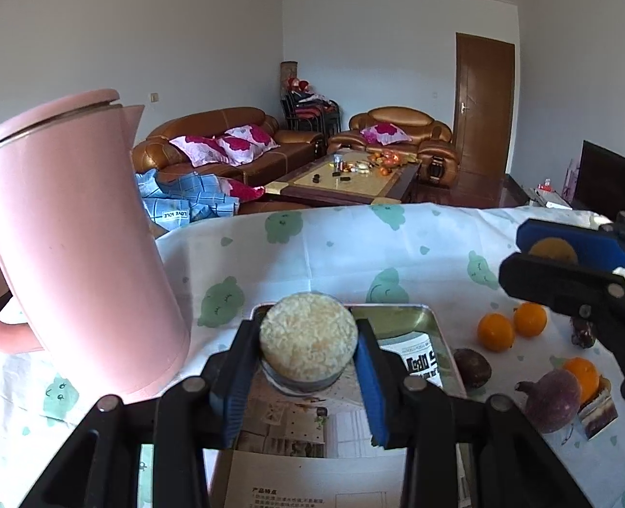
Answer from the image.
Measured from the camera, the table near (x=337, y=255) is 332 mm away.
Measured from the camera, the metal tray near (x=429, y=323) is 232 mm away.
Measured from the camera, pixel (x=504, y=166) is 3537 mm away.
Measured from the camera, pixel (x=376, y=140) is 3177 mm away.
Measured from the camera, pixel (x=79, y=392) is 182 mm away.
Measured from the camera, pixel (x=332, y=87) is 3870 mm away.
